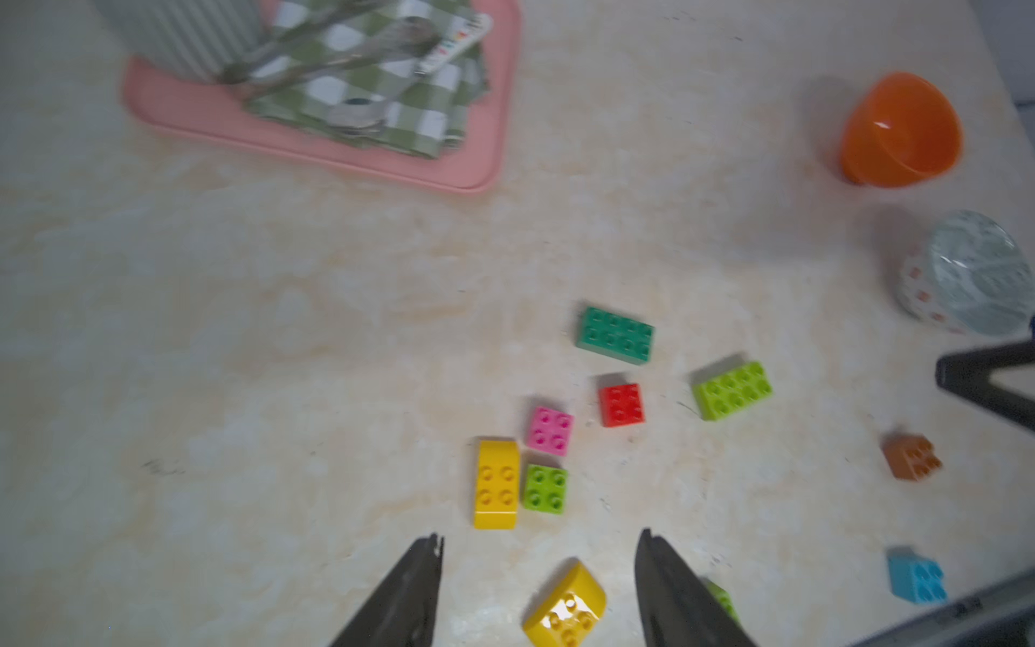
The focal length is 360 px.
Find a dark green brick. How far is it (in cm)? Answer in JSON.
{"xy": [612, 335], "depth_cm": 30.2}
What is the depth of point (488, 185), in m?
0.32
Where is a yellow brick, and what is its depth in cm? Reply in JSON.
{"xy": [497, 452], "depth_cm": 28.0}
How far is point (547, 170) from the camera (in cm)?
34.1
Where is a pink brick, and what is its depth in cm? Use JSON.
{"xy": [551, 423], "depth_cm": 28.5}
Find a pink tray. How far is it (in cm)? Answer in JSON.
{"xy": [185, 109], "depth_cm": 29.2}
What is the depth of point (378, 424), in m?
0.28
